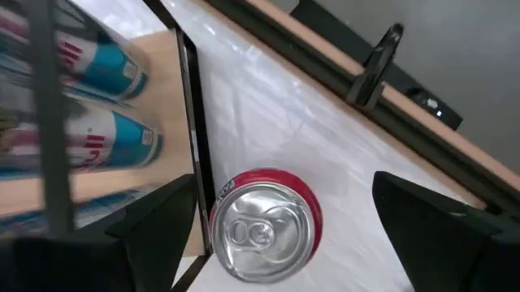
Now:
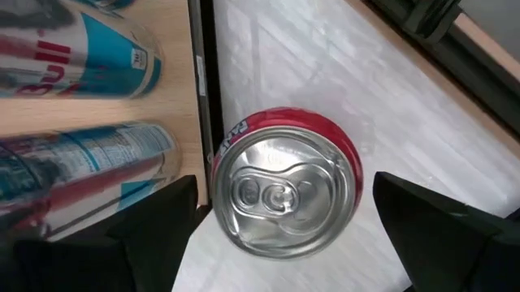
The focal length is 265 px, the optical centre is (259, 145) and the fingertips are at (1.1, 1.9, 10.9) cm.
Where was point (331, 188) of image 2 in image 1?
[297, 223]
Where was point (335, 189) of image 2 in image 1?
[300, 224]
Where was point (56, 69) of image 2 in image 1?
[95, 152]
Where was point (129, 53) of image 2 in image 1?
[140, 134]
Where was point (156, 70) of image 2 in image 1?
[159, 144]
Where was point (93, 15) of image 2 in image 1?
[118, 111]
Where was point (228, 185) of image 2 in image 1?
[224, 228]
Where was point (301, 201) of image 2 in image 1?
[277, 235]
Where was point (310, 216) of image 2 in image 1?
[285, 246]
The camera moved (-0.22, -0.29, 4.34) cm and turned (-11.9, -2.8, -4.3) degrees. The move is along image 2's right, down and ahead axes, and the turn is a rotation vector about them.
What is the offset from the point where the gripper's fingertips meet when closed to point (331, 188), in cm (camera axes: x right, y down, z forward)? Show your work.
Same point in image 1: (297, 223)
Lens distortion: small
Without the rotation = (297, 223) rotated by (11.9, 2.8, 4.3) degrees = (305, 169)
Disparity in x = 305 - 331 = -26 px
Pixels from centre = 305 - 259 = 46 px
Depth = (focal length · move right - pixels from centre · move ahead) / disparity = (265 · (-0.22) - 46 · 4.34) / (-26) = (-58.3 - 199.64) / (-26) = -257.94 / (-26) = 9.9 cm
Right of the camera = (x - centre x) · depth / focal length = (331 - 259) · 9.9 / 265 = 2.7 cm
Down from the camera = (y - centre y) · depth / focal length = (188 - 145) · 9.9 / 265 = 1.6 cm
Offset = (right, down, depth) - fingertips = (2.7, 1.6, 9.9) - (1.1, 1.9, 10.9) = (1.6, -0.3, -1.0) cm
Is that point where the fingertips would close? yes
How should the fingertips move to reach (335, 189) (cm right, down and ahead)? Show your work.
Same point in image 1: (300, 224)
Lens distortion: small
Without the rotation = (300, 224) rotated by (11.9, 2.8, 4.3) degrees = (308, 170)
Disparity in x = 308 - 335 = -27 px
Pixels from centre = 308 - 259 = 49 px
Depth = (focal length · move right - pixels from centre · move ahead) / disparity = (265 · (-0.22) - 49 · 4.34) / (-27) = (-58.3 - 212.66) / (-27) = -270.96 / (-27) = 10.0 cm
Right of the camera = (x - centre x) · depth / focal length = (335 - 259) · 10.0 / 265 = 2.9 cm
Down from the camera = (y - centre y) · depth / focal length = (189 - 145) · 10.0 / 265 = 1.7 cm
Offset = (right, down, depth) - fingertips = (2.9, 1.7, 10.0) - (1.1, 1.9, 10.9) = (1.8, -0.2, -0.9) cm
Is that point where the fingertips would close? yes
